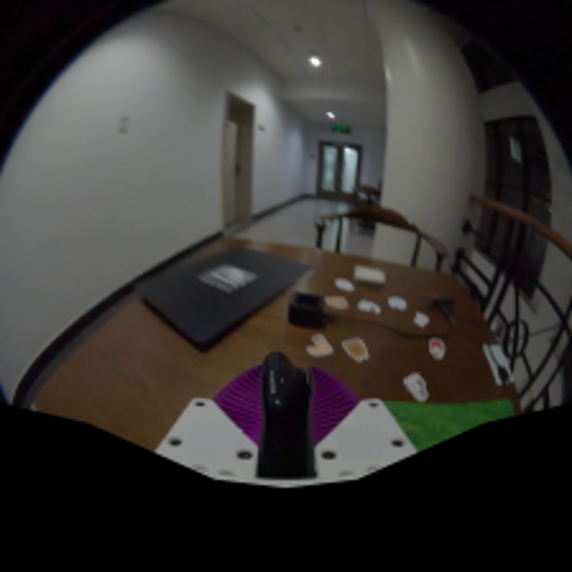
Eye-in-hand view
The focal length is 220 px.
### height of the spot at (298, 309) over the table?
2.7cm.

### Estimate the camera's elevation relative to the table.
21.2cm.

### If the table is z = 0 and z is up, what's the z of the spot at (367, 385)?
0.0cm.

